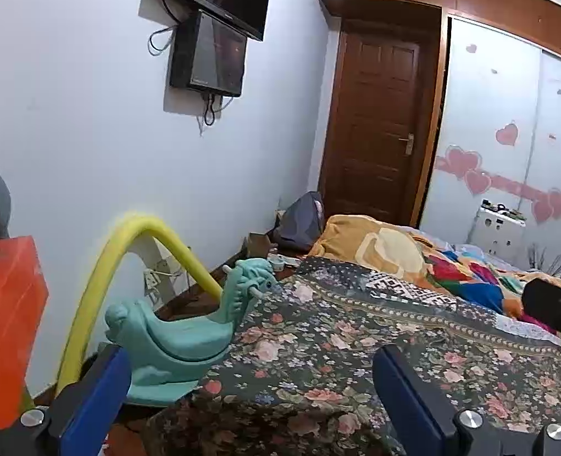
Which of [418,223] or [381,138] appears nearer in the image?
[418,223]

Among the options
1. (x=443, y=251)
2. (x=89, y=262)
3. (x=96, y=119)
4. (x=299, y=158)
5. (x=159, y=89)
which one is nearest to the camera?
(x=96, y=119)

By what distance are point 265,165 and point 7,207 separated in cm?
176.4

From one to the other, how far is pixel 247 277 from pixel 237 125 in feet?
2.89

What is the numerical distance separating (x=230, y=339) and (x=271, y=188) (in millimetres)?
1418

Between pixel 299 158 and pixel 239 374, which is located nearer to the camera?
pixel 239 374

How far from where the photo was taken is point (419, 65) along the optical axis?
8.628 feet

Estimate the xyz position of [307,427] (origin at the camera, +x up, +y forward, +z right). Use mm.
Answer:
(-290, 432, 45)

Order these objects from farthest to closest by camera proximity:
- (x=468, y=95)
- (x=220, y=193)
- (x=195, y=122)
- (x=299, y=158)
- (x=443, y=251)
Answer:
(x=299, y=158) → (x=468, y=95) → (x=220, y=193) → (x=443, y=251) → (x=195, y=122)

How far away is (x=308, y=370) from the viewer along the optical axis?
54.1cm

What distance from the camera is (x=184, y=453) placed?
1.502ft

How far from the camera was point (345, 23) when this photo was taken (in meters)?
2.76

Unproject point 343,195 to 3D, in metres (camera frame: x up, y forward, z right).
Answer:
(0.311, 3.191, 0.599)

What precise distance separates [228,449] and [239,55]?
1.35m

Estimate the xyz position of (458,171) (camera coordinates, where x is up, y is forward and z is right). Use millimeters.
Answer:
(432, 2214, 1307)

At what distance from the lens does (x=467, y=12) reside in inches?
72.68

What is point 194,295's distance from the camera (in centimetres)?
152.7

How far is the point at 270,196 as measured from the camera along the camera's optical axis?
7.578ft

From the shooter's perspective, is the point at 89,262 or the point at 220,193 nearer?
the point at 89,262

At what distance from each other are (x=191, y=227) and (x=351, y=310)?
2.862ft

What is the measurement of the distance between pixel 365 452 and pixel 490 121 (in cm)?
244.5

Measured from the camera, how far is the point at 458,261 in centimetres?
127.5

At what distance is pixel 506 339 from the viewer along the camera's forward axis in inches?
27.36
